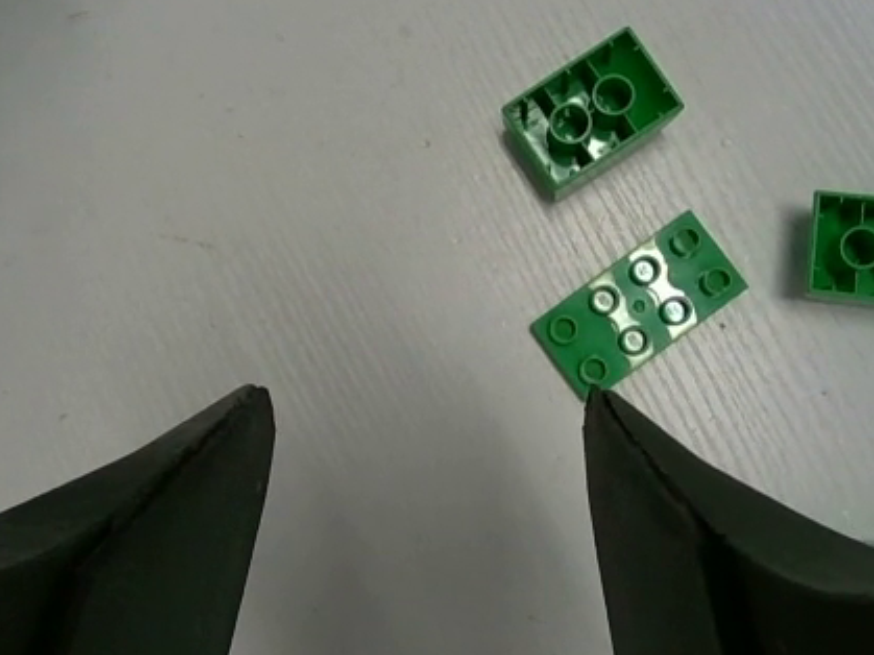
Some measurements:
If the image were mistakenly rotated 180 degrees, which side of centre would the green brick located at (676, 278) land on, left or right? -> left
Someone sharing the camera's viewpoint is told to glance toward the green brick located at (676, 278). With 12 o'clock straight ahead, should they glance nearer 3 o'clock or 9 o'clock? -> 3 o'clock
